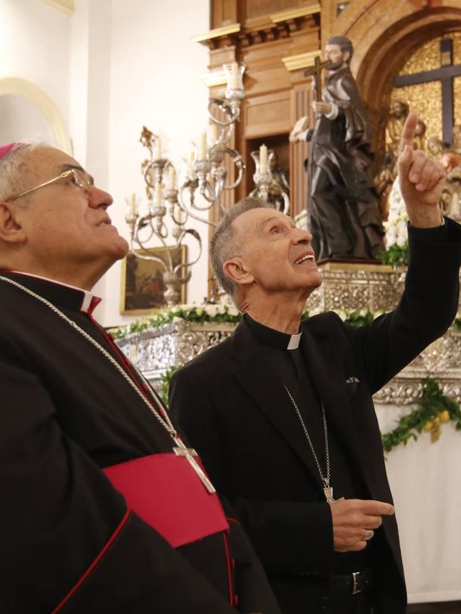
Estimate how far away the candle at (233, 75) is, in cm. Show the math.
Endpoints: (234, 61), (234, 89)
Real size ~ 19.1 cm
Size in pixels = 89 - 61 = 28 px
Focal length ~ 840 px
Distance from the camera = focal length * real size / size in pixels = 840 * 19.1 / 28 = 573.0 cm
